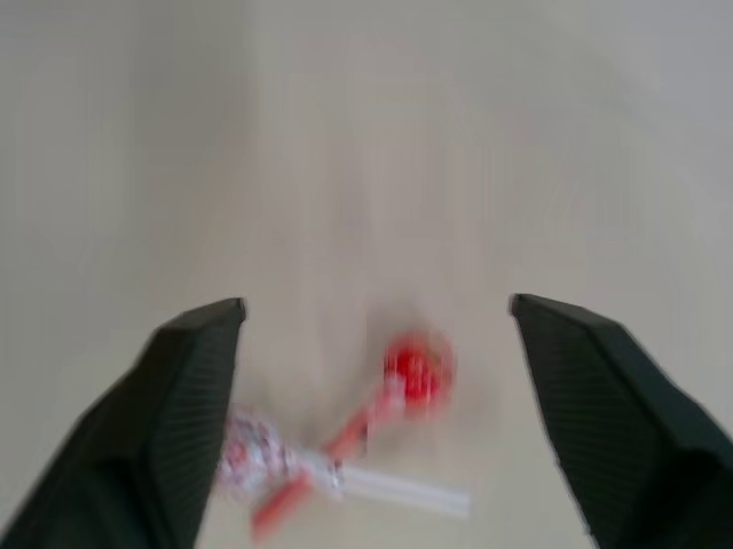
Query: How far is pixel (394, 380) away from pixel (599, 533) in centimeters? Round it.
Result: 10 cm.
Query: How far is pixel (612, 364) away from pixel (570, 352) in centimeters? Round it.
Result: 1 cm.
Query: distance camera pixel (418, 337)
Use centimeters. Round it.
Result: 17 cm.
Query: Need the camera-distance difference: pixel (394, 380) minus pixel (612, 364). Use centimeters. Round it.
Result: 10 cm.
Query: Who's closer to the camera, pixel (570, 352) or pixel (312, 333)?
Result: Pixel (570, 352).
